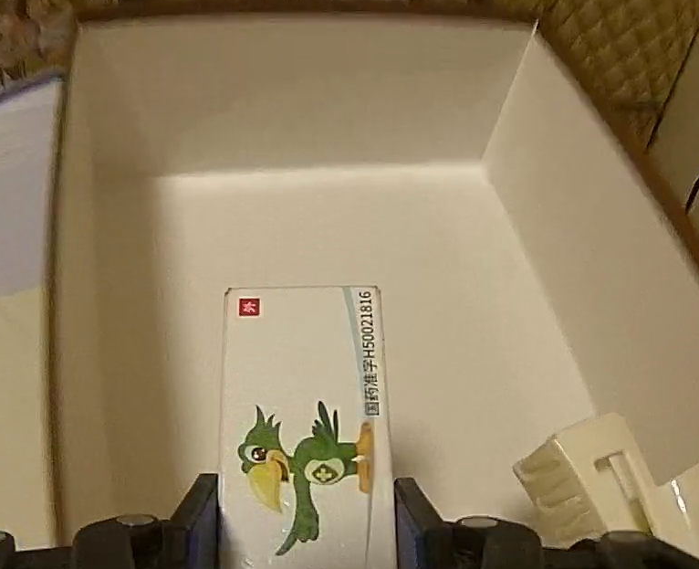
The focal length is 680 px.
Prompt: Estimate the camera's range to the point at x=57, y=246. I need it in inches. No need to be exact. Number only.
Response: 8

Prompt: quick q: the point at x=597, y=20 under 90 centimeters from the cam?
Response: Yes.

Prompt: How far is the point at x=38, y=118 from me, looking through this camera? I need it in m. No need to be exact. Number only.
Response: 0.40

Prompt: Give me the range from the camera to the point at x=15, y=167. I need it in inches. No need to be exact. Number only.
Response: 15

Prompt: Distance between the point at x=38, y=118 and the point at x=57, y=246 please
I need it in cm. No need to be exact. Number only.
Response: 24

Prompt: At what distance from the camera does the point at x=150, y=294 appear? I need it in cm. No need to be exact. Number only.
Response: 33

